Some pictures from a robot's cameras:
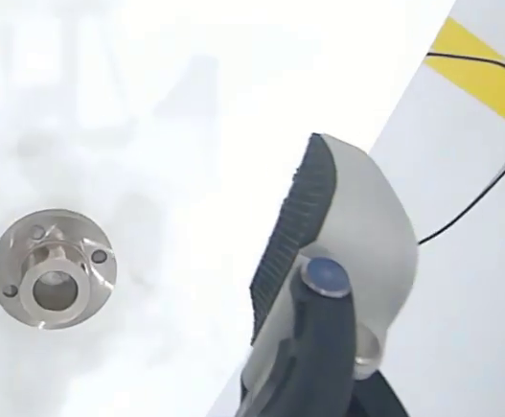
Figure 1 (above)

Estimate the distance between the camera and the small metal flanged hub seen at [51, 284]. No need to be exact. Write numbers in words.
Eighteen centimetres
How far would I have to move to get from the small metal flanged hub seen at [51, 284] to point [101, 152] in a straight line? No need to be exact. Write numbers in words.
Six centimetres
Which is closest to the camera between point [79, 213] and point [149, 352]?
Point [79, 213]
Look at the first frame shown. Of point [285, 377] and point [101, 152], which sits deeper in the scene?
Point [101, 152]
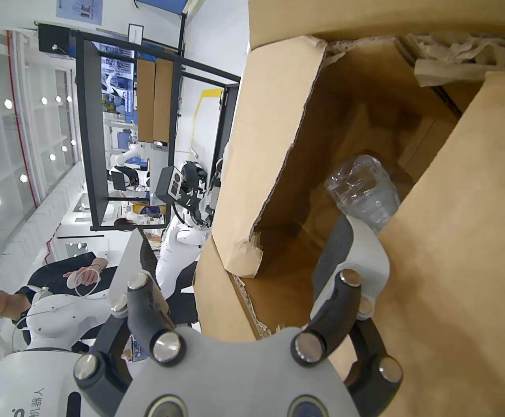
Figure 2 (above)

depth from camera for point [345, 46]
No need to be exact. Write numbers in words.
Eleven centimetres
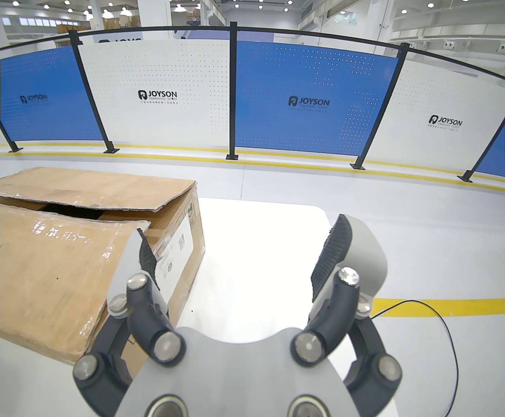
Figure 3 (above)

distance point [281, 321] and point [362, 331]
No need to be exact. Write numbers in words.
Twenty-five centimetres
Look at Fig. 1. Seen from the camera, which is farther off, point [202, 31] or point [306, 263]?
Point [202, 31]
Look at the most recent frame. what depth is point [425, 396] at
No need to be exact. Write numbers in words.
Sixty-four centimetres
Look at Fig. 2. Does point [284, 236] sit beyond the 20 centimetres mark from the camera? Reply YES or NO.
YES
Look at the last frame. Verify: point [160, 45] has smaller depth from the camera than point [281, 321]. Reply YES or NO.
NO
